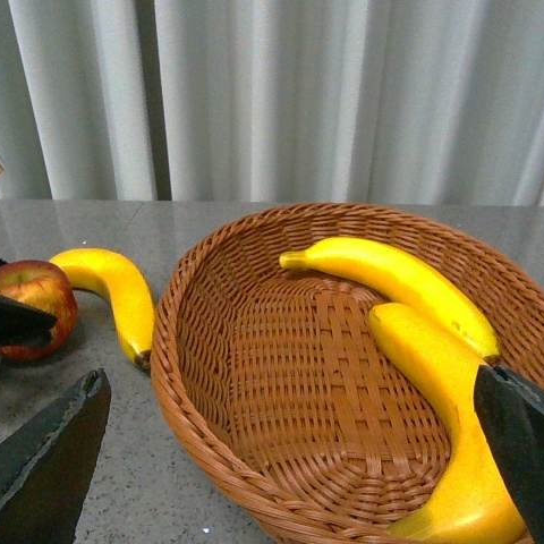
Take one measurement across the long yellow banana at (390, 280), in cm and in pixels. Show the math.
True span ≈ 15.9 cm
Opposite edges: (313, 246), (488, 323)
Span in the image = √((488 - 313)² + (323 - 246)²) = 191 px
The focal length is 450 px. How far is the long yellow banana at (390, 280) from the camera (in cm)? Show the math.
Depth = focal length · true span / span in the image = 450 · 15.9 / 191 = 37.5 cm
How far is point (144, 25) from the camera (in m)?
0.548
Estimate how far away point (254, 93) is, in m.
0.575
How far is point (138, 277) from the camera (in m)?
0.389
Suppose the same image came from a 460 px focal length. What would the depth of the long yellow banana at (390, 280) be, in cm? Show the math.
Depth = focal length · true span / span in the image = 460 · 15.9 / 191 = 38.3 cm
